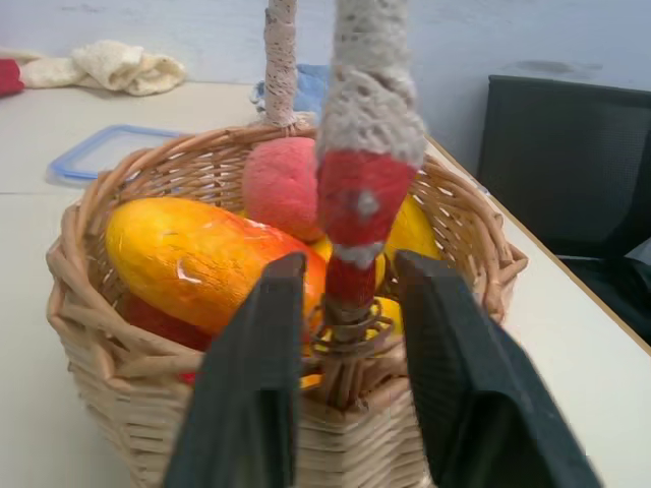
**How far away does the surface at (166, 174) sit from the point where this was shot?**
21.7 cm

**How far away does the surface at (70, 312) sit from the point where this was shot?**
12.1 cm

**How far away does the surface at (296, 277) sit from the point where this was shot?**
8.0 cm

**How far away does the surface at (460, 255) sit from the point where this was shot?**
19.8 cm

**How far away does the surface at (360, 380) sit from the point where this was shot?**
9.9 cm

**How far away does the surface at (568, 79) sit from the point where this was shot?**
89.2 cm

